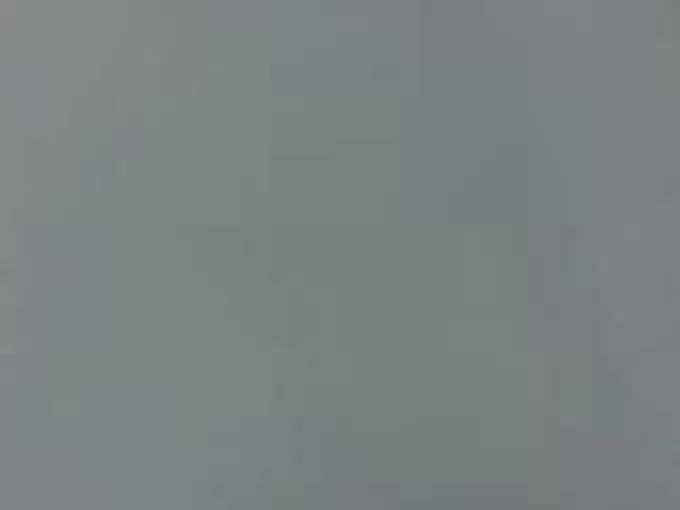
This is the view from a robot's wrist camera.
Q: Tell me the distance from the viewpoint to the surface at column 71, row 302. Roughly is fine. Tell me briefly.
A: Estimated at 0.28 m.
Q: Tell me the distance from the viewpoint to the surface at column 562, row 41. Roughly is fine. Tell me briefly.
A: Estimated at 0.37 m.
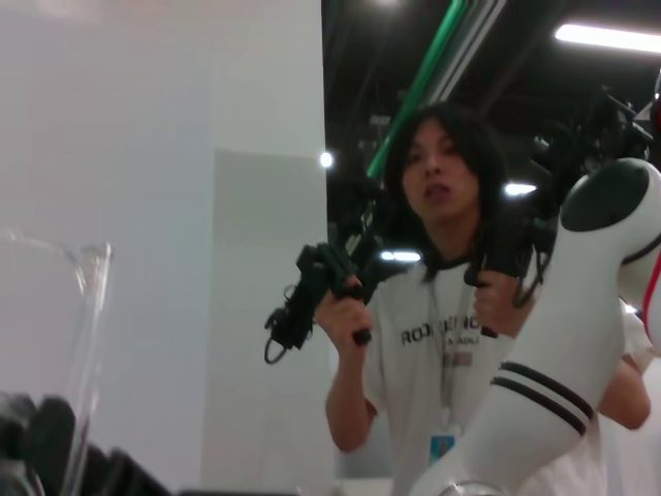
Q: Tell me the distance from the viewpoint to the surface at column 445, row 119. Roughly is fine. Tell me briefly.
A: Estimated at 1.11 m.
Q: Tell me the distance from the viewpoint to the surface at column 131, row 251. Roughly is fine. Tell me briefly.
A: Estimated at 0.84 m.
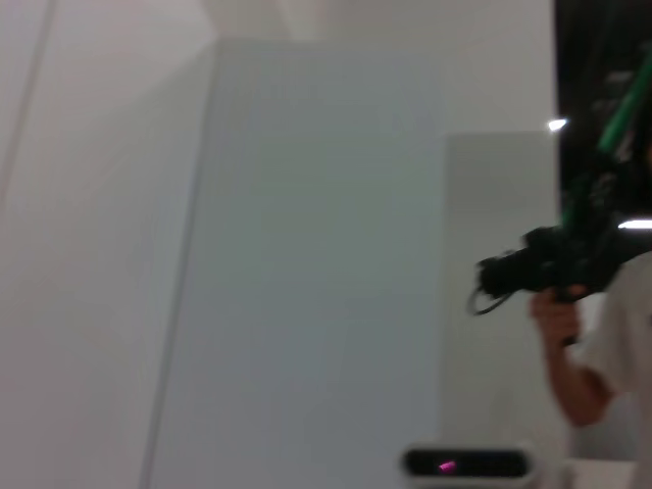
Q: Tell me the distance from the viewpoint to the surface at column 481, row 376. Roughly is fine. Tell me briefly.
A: Estimated at 1.90 m.
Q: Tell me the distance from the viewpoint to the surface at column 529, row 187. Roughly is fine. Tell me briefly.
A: Estimated at 2.05 m.
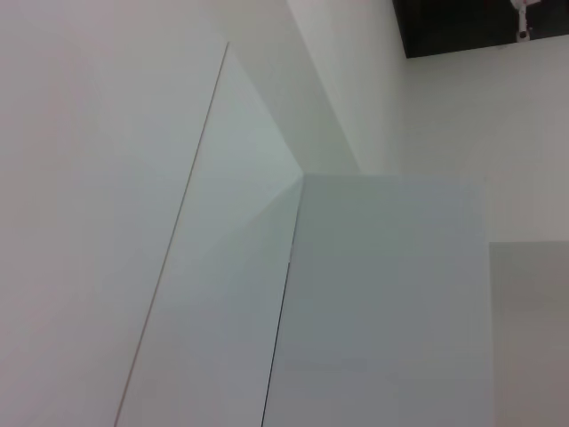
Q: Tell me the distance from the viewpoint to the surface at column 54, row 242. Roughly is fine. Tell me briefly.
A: Estimated at 0.55 m.
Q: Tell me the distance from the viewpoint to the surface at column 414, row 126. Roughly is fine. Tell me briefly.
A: Estimated at 2.55 m.
